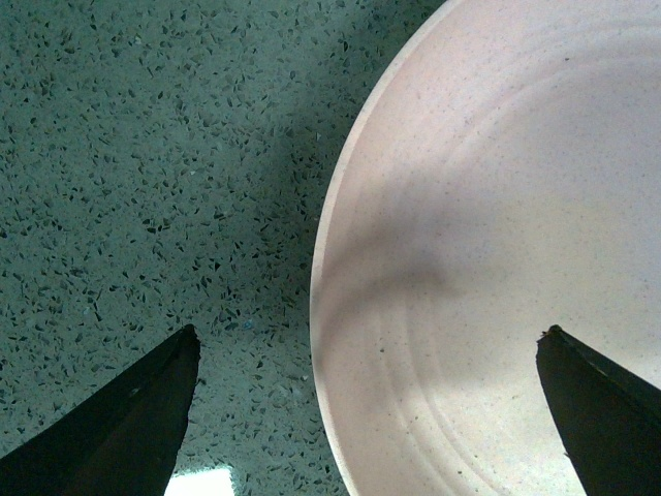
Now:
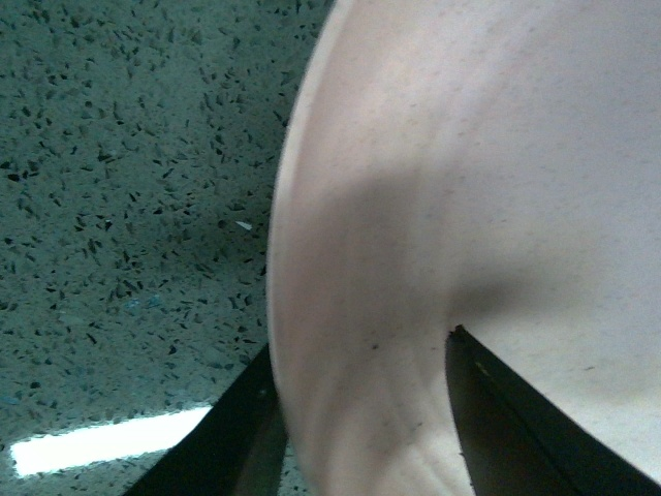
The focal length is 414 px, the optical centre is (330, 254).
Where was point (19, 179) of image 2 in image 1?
[155, 231]
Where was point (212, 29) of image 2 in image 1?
[301, 127]
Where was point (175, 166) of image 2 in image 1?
[270, 223]
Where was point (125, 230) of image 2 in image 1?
[230, 270]
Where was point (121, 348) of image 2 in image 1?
[220, 362]
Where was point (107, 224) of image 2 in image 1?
[217, 265]
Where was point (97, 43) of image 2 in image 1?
[220, 137]
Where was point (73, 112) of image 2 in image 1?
[199, 183]
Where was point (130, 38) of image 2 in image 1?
[243, 134]
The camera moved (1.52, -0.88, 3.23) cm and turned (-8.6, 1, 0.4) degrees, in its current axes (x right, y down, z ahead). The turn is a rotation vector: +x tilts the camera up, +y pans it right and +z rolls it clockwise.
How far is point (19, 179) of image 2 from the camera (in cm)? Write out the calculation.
Same point in image 1: (155, 231)
Lens distortion: small
Without the rotation = (155, 231) rotated by (8.6, -1, -0.4) degrees = (142, 169)
Parallax in x = 142 - 19 = 123 px
Pixels from centre = 142 - 330 = -188 px
Depth = (focal length * move right - pixels from centre * move ahead) / parallax = (414 * 1.52 - (-188) * 3.23) / 123 = (629.28 - (-607.24)) / 123 = 1236.52 / 123 = 10.1 cm
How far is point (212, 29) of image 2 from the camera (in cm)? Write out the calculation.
Same point in image 1: (301, 127)
Lens distortion: small
Without the rotation = (301, 127) rotated by (8.6, -1, -0.4) degrees = (291, 55)
Parallax in x = 291 - 212 = 79 px
Pixels from centre = 291 - 330 = -39 px
Depth = (focal length * move right - pixels from centre * move ahead) / parallax = (414 * 1.52 - (-39) * 3.23) / 79 = (629.28 - (-125.97)) / 79 = 755.25 / 79 = 9.6 cm
